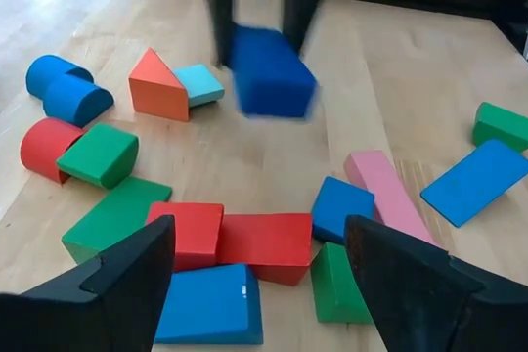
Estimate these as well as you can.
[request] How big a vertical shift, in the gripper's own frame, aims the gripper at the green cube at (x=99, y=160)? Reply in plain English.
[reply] In the gripper frame, the vertical correction needed to align with the green cube at (x=99, y=160) is 5 mm up.
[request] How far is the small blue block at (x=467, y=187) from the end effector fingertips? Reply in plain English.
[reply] Measured at the fingertips, my distance to the small blue block at (x=467, y=187) is 173 mm.
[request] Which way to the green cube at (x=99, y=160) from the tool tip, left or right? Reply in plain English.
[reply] Compared with the jaws, the green cube at (x=99, y=160) is off to the left.
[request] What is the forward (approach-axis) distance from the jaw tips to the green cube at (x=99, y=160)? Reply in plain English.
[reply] Measured along the approach axis, the fingertips are short of the green cube at (x=99, y=160) by 72 mm.
